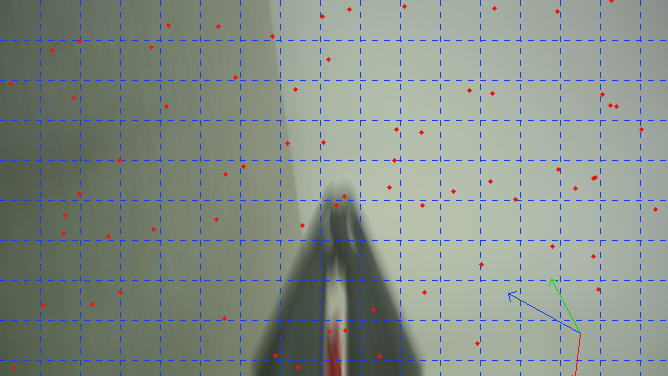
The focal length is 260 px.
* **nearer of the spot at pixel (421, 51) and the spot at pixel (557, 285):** The spot at pixel (421, 51)
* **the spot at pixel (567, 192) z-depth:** 18 inches
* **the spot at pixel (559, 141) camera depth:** 17 inches
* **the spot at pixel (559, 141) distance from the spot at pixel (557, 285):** 13 inches
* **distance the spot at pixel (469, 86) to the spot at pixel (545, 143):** 7 inches
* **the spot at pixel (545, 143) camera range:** 17 inches
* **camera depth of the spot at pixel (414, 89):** 16 inches
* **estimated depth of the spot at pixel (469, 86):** 16 inches
